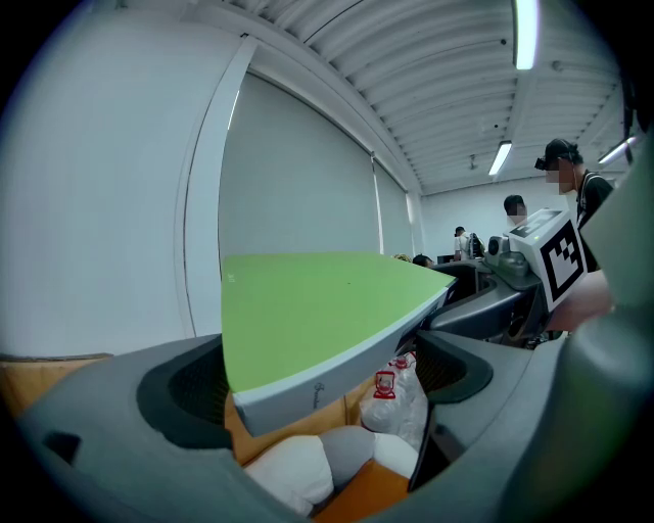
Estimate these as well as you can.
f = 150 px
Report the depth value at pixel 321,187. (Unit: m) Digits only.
1.02
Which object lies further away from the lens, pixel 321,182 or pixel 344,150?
pixel 344,150
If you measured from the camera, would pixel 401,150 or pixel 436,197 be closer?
pixel 401,150
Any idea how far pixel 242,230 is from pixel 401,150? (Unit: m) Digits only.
2.62
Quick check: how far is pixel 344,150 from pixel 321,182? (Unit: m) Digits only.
0.62
